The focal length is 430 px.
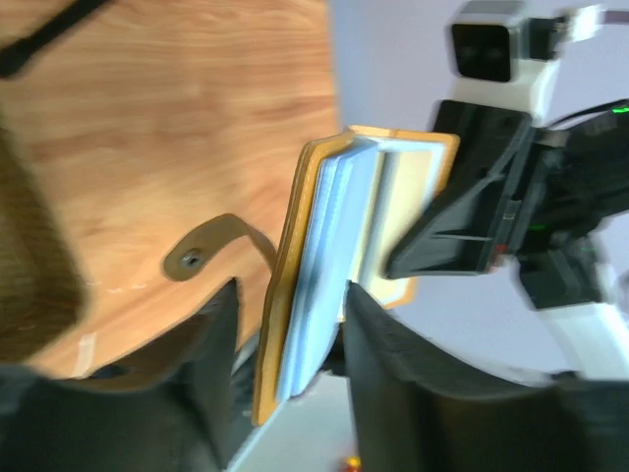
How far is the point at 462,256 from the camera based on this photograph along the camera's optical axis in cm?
27.1

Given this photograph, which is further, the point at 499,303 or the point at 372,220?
the point at 499,303

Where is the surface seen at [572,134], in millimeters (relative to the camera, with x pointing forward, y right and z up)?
(301, 179, 71)

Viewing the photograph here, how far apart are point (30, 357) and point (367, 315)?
212mm

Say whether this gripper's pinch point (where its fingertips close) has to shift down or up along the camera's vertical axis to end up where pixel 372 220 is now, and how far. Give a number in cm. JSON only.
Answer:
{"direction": "up", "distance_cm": 2.6}

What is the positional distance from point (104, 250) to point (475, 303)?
679 mm

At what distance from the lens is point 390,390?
8.0 cm

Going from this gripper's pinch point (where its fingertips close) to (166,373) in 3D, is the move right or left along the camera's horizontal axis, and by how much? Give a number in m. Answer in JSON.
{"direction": "left", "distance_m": 0.017}

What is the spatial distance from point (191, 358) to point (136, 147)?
32.3cm

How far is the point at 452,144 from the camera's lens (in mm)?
238

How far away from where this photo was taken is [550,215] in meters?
0.33

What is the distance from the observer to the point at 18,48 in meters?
0.24

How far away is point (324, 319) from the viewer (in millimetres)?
164

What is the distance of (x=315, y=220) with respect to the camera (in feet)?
0.43

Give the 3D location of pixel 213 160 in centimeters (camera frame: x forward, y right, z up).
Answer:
(45.1, -10.8, 8.0)

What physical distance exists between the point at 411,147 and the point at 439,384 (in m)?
0.16

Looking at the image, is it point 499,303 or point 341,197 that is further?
point 499,303

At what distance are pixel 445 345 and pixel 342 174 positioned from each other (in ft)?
2.67

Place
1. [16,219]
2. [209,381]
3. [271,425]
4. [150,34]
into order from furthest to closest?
[271,425], [150,34], [16,219], [209,381]

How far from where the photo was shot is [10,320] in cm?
26.8

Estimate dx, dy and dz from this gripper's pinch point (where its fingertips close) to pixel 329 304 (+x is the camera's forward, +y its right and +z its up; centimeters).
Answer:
(1.5, 1.3, -0.7)

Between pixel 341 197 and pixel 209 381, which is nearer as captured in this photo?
pixel 209 381

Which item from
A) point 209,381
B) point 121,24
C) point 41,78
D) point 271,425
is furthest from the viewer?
point 271,425

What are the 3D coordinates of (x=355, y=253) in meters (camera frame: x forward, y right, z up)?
(0.198, 0.019, -0.008)

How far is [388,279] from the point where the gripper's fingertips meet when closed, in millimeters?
94

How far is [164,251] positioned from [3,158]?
179 mm

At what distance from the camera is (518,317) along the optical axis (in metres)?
0.79
